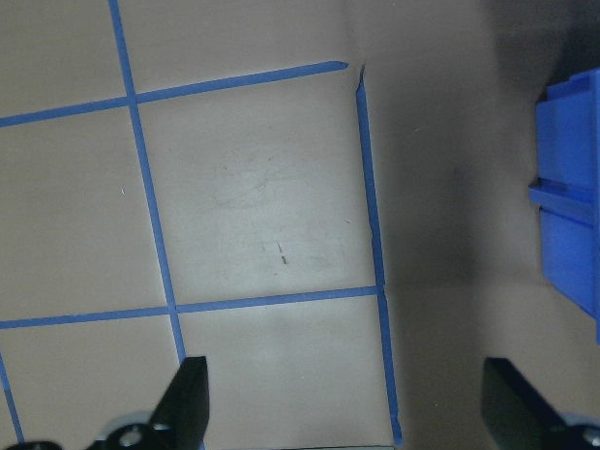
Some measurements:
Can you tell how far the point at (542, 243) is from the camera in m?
~0.450 m
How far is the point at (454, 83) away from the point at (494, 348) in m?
~0.279 m
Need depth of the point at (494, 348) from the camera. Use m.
~0.477 m
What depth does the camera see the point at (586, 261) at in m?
~0.349 m
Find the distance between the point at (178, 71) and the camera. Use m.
~0.463 m
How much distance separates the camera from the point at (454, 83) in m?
~0.433 m
